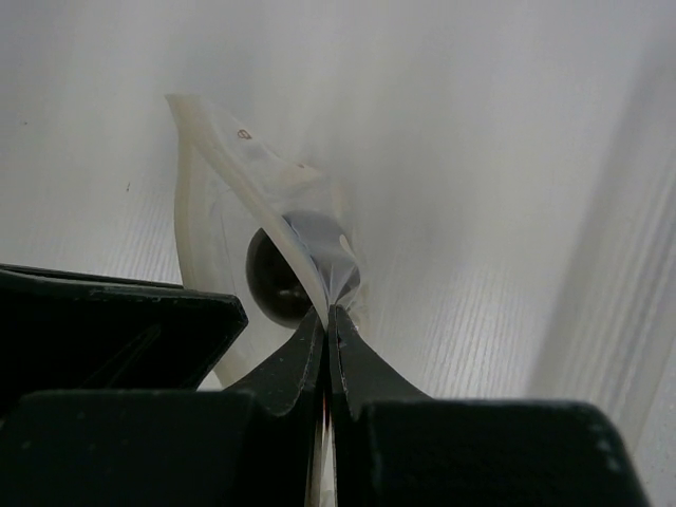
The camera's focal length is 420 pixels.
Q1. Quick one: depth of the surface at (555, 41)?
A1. 27.2 cm

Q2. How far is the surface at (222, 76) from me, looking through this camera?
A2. 27.9 cm

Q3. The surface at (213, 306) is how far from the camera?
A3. 13.1 cm

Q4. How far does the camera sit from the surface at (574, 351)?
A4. 26.6 cm

